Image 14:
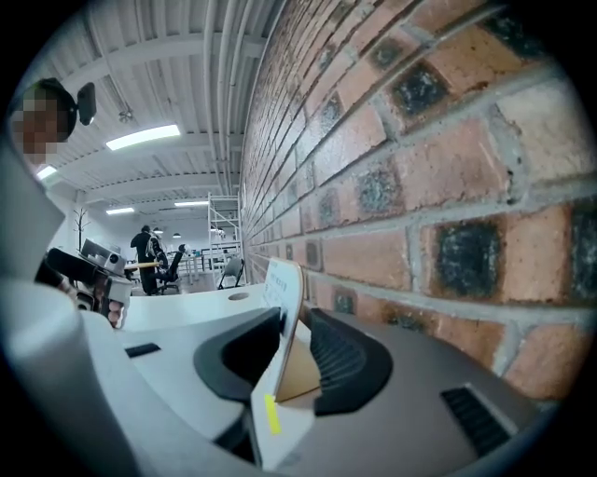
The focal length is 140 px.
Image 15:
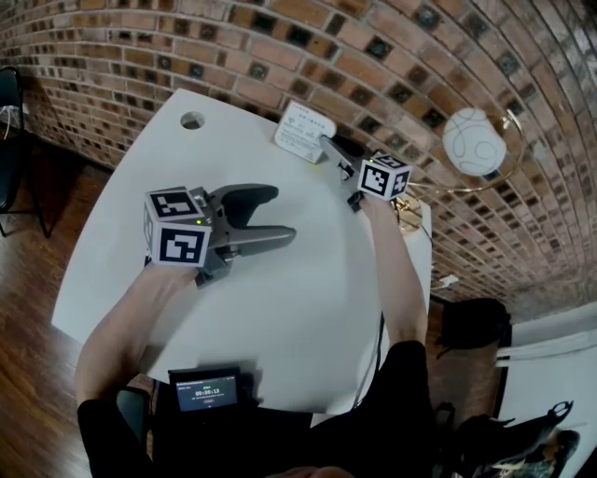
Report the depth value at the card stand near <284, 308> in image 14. 11.3 cm
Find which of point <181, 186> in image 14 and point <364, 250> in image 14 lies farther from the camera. point <181, 186> in image 14
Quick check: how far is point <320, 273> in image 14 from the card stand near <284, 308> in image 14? 10.2 cm
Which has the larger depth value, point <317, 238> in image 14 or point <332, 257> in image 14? point <317, 238> in image 14
